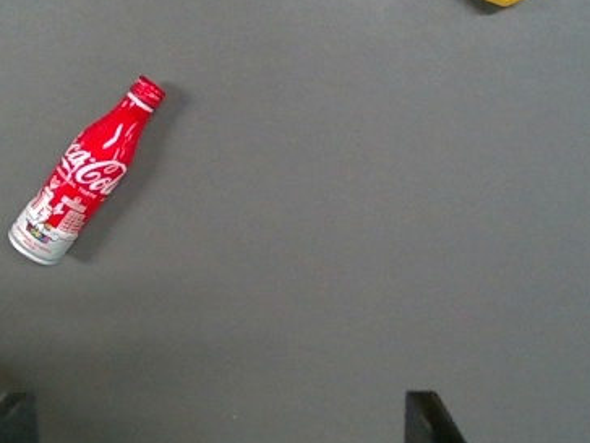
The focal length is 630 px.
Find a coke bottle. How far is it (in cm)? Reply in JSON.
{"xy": [93, 164], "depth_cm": 52.6}
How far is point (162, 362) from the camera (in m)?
0.601
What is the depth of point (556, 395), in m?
0.597
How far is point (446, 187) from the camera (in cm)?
57.3
